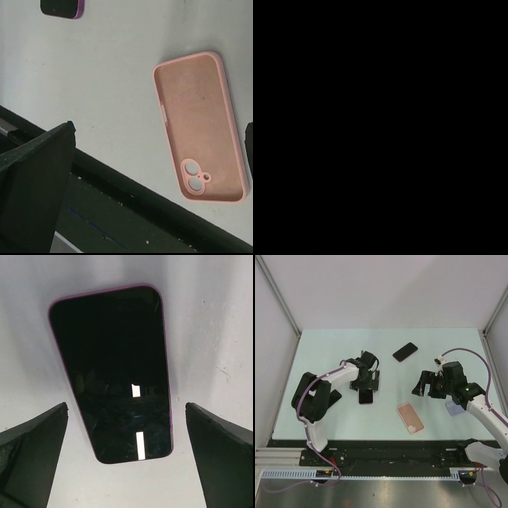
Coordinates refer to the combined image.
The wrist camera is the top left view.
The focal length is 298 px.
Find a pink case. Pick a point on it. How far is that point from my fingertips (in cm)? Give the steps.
Where the fingertips would meet: at (159, 127), depth ≈ 14.9 cm
Pink case: at (198, 126), depth ≈ 30.5 cm
Forward = object depth − fingertip depth = 30.5 − 14.9 = 15.6 cm
Right of the fingertips ≈ 3.9 cm
Down from the fingertips ≈ 1.7 cm
Straight-line distance = √(forward² + right² + down²) = √(15.6² + 3.9² + 1.7²) = 16.2 cm
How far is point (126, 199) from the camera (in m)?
0.385
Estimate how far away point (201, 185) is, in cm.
31.6
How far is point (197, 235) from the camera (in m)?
0.335
